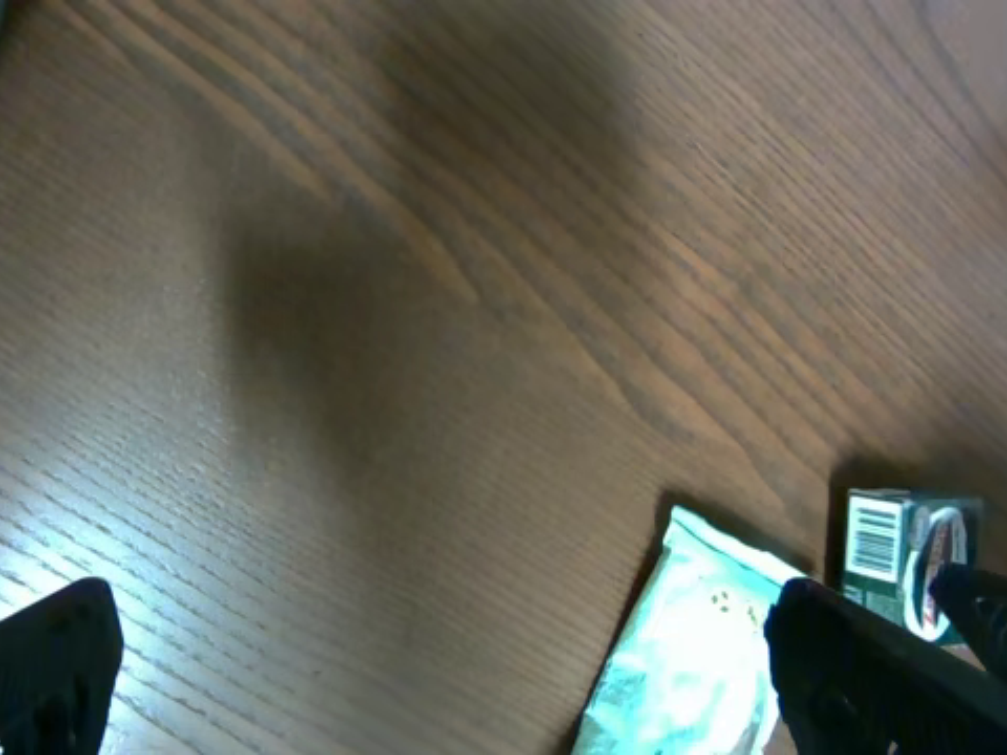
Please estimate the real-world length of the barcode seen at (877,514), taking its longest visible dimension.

about 3.0 cm

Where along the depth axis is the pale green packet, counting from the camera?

about 24.0 cm

